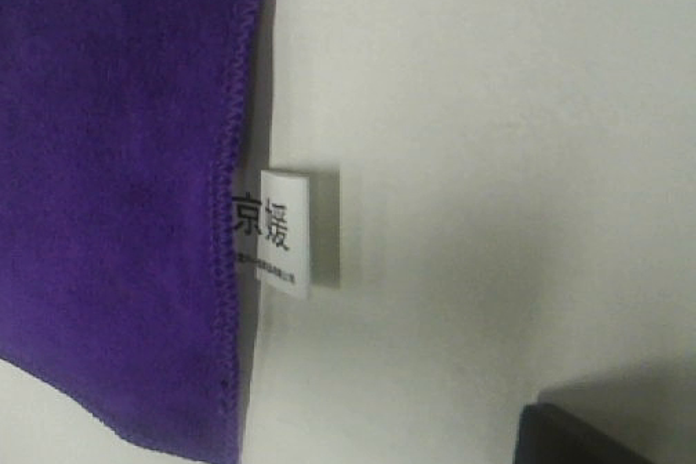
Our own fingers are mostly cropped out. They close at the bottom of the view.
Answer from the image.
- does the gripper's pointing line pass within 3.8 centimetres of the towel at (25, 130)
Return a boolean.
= False
